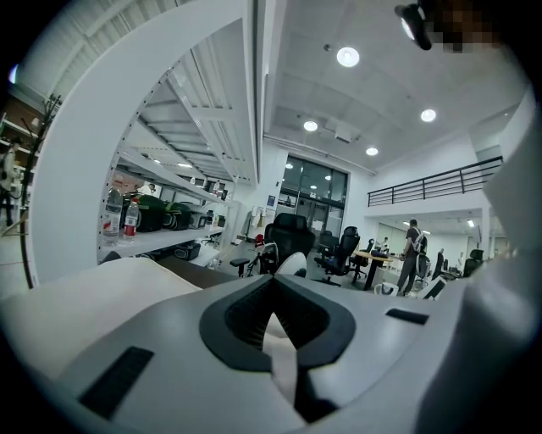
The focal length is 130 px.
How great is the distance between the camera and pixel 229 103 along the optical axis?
1.560 m

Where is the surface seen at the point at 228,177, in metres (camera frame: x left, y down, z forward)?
(0.696, -0.566, 1.984)

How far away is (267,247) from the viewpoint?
1.051 metres

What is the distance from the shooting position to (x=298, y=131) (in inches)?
214.39

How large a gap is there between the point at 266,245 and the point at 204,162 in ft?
4.260

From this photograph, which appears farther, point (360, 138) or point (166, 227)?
point (360, 138)

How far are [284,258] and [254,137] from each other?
89.52 inches

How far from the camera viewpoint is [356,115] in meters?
3.671

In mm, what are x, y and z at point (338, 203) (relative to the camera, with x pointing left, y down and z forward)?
(-3312, -455, 5846)

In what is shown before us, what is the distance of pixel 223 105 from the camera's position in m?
1.598

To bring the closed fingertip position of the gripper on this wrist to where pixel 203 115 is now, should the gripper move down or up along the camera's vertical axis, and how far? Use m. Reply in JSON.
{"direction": "up", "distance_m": 1.621}

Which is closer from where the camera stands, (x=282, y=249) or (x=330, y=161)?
(x=282, y=249)

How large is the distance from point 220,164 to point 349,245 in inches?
86.50

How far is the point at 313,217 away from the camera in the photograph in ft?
19.055

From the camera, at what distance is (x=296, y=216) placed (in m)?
1.279

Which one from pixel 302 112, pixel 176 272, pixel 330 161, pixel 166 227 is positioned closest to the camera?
pixel 176 272

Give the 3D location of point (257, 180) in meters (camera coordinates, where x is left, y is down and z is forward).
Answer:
(0.524, -1.253, 4.999)

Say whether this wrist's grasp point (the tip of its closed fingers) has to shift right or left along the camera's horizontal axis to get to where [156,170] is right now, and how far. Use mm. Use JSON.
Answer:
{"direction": "left", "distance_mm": 591}

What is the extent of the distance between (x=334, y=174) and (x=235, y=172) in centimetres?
486.3

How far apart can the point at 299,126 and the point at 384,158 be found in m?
4.486

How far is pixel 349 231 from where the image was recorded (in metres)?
1.832

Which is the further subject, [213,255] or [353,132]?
[353,132]

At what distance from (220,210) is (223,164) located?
4034mm

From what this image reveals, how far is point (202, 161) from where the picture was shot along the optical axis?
1.452 meters

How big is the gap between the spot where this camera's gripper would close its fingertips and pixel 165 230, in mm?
1202

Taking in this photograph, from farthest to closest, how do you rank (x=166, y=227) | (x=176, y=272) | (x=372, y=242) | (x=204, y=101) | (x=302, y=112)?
(x=302, y=112) → (x=372, y=242) → (x=204, y=101) → (x=166, y=227) → (x=176, y=272)

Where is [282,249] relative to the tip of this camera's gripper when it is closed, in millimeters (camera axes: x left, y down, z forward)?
(-101, 305, 1078)
